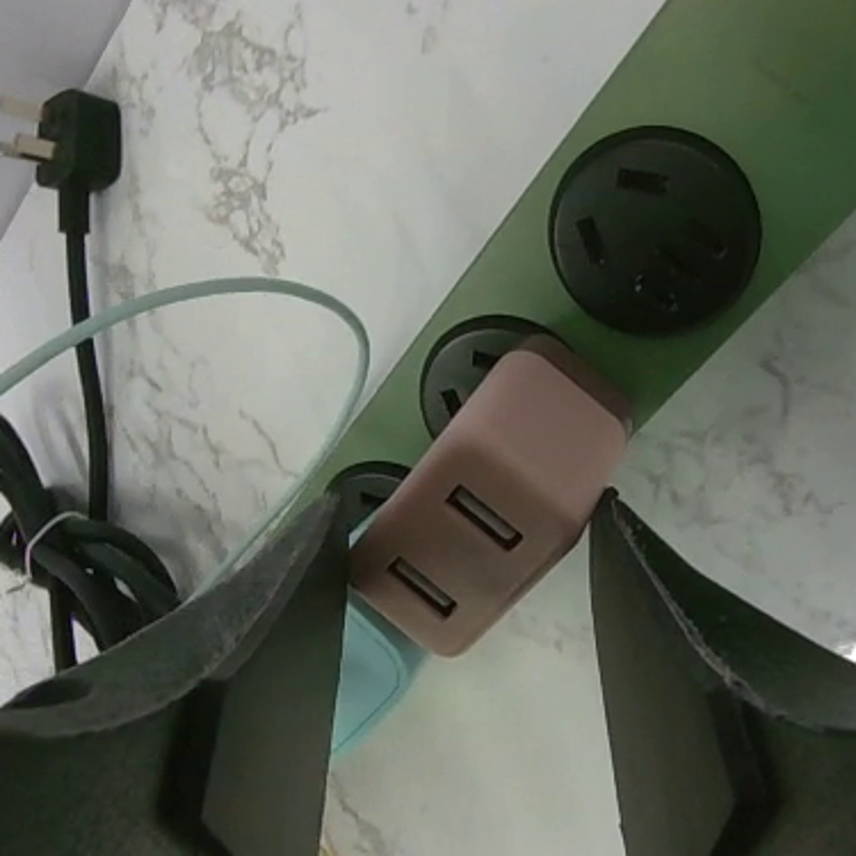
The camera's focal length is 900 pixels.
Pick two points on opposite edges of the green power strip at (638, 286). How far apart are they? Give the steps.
True size ≈ 4.3 cm
Edges: (520, 199), (718, 346)
Apparent size = √((718 − 520)² + (346 − 199)²) = 247 px
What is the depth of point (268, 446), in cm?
28.8
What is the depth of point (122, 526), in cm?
35.1
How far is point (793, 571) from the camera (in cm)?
17.9
